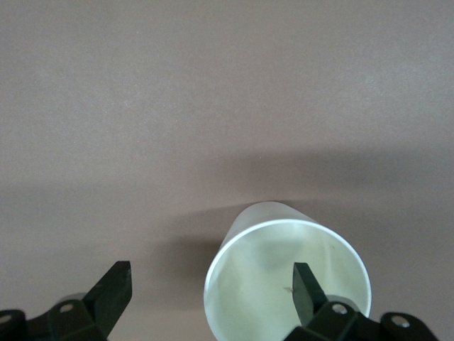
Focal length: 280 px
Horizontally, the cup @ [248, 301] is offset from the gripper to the right.
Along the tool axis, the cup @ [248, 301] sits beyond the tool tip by 0.006 m.
